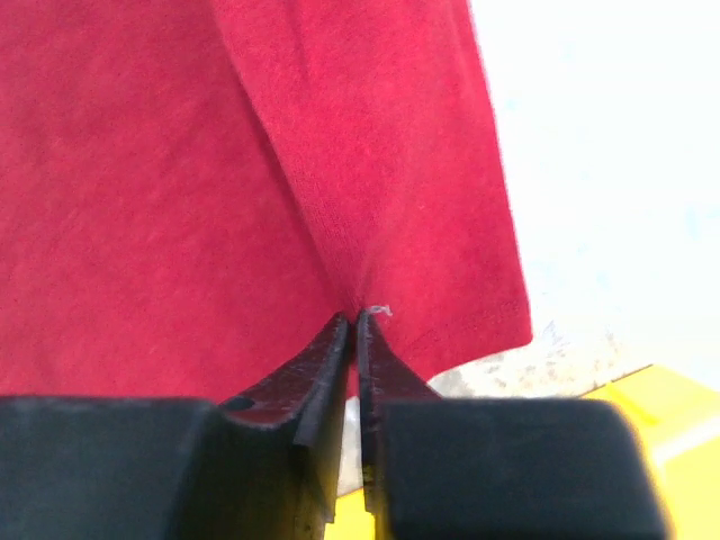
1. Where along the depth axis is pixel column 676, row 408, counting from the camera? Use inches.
9.3 inches
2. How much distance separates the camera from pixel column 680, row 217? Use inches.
9.8 inches
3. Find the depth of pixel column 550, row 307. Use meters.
0.246 meters
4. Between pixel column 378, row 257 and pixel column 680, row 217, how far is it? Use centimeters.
19.2 centimeters
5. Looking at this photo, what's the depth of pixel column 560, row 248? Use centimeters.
23.5 centimeters
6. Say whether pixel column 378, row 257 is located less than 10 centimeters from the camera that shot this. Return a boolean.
False
